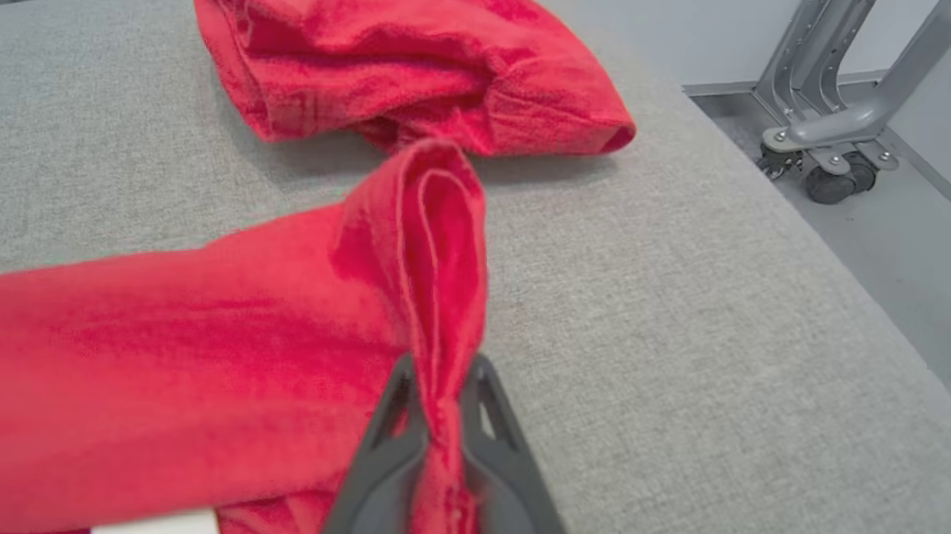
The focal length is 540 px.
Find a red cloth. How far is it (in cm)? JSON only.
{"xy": [410, 52], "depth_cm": 18.1}
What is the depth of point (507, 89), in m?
0.182
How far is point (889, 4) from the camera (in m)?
0.748
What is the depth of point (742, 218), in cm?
20.3
